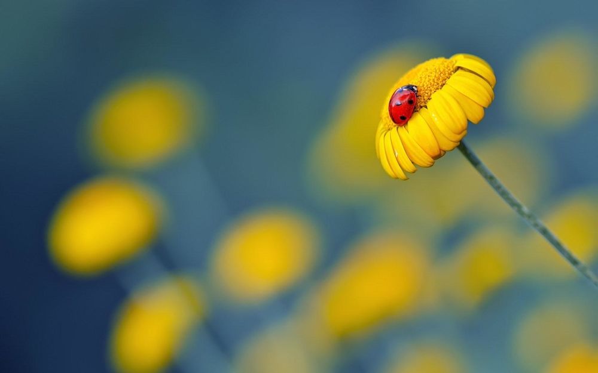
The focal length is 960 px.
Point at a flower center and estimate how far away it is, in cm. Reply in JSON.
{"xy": [428, 78], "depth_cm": 16.9}
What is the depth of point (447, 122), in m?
0.159
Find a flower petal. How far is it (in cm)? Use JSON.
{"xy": [392, 155], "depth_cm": 17.1}
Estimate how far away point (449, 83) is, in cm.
16.6
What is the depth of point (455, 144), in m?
0.159
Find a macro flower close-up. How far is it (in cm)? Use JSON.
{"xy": [434, 111], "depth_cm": 16.3}
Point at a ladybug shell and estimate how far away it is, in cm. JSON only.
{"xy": [402, 104], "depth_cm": 16.7}
